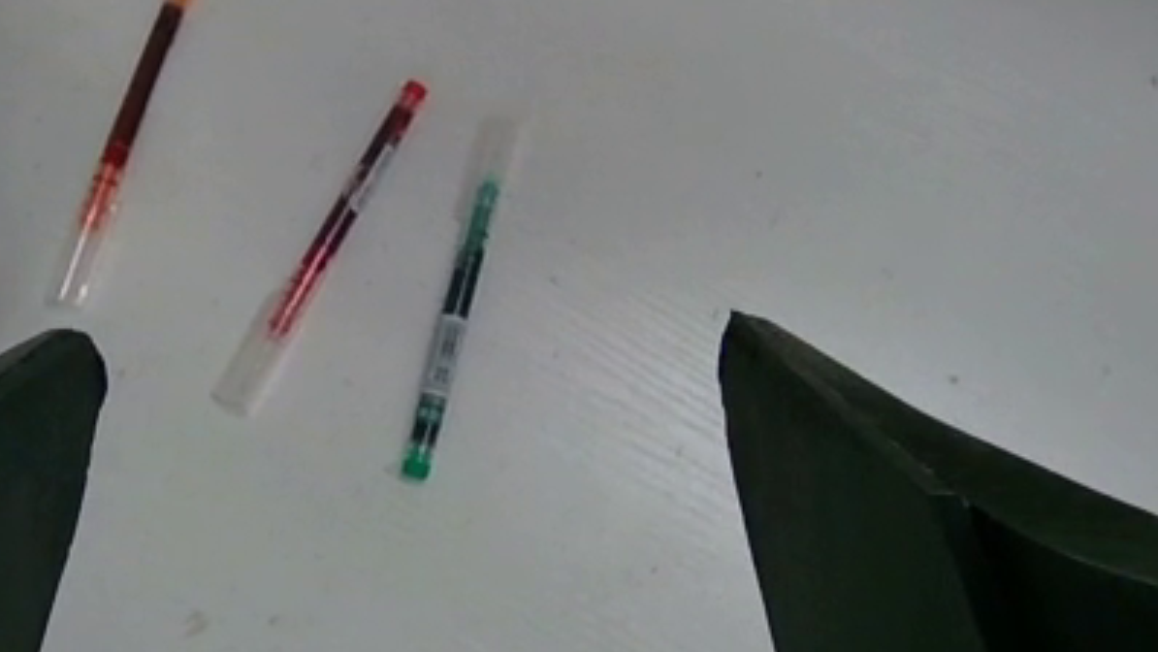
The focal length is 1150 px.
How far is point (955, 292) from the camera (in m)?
0.421
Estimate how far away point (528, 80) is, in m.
0.457
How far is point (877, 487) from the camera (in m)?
0.097
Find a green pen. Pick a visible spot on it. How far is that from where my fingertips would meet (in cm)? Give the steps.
Where the fingertips would meet: at (407, 349), depth ≈ 14.9 cm
Green pen: at (496, 141), depth ≈ 44.8 cm
Forward = object depth - fingertip depth = 44.8 - 14.9 = 29.9 cm
Right of the fingertips ≈ 2.4 cm
Down from the fingertips ≈ -4.2 cm
Distance = √(forward² + right² + down²) = √(29.9² + 2.4² + (-4.2)²) = 30.3 cm
